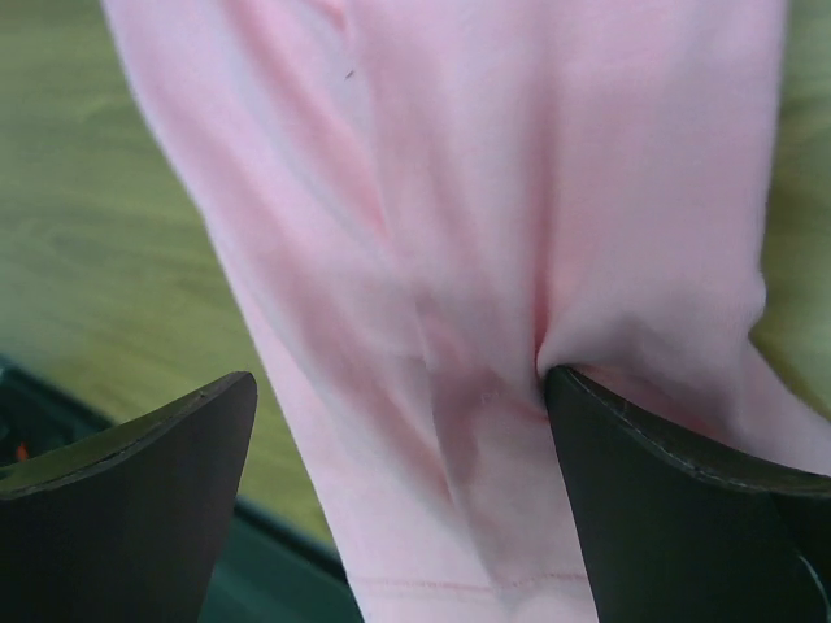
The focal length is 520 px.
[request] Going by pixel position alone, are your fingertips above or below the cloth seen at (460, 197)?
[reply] below
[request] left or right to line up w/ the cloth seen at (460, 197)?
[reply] right
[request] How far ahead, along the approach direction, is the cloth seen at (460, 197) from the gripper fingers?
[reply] around 3.9 cm
